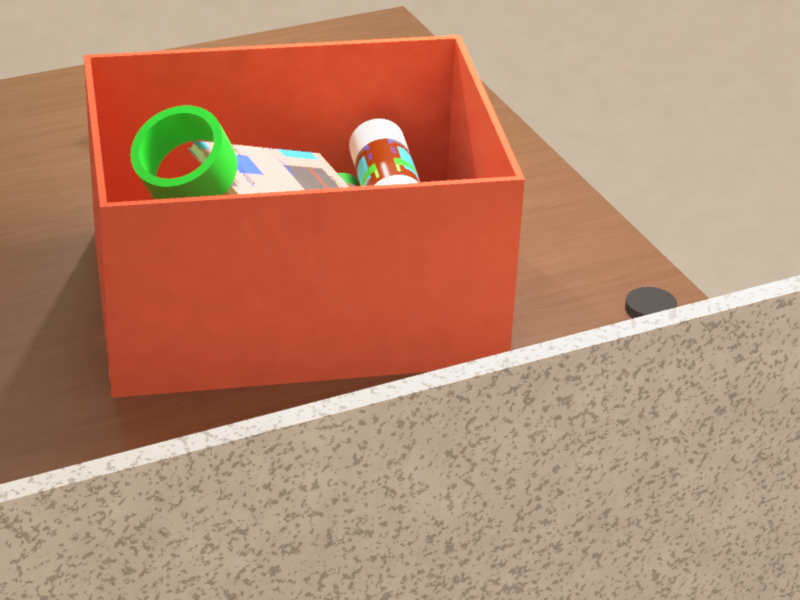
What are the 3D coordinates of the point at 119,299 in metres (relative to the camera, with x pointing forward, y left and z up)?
(1.865, 0.266, 0.000)

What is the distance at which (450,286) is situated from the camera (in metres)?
1.93

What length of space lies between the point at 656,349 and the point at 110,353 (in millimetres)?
535

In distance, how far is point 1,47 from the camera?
4.49m

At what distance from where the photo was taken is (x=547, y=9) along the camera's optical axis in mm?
4749

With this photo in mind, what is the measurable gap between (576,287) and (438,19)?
8.699ft

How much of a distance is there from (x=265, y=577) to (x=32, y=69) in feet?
9.65

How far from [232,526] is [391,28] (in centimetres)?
114.4

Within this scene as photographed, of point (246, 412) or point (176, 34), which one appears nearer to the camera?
point (246, 412)

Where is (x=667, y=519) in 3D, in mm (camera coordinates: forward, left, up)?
(1848, -251, -206)

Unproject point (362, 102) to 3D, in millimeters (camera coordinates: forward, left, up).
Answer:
(2131, 41, 214)

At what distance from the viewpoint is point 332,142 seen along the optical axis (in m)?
2.15

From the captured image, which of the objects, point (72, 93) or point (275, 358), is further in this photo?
point (72, 93)

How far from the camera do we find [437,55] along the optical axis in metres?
2.11

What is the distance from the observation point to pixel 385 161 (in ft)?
6.72

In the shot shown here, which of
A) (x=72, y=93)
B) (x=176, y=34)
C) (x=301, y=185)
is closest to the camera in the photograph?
(x=301, y=185)

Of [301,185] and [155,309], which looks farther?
[301,185]

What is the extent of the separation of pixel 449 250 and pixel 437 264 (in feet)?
0.06

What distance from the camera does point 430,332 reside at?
1.96 metres

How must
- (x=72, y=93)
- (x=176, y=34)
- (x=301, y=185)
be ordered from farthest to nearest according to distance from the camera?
(x=176, y=34) → (x=72, y=93) → (x=301, y=185)

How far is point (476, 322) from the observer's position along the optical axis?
1.96 meters

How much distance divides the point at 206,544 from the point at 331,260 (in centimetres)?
38.0

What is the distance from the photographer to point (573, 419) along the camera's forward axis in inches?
67.57
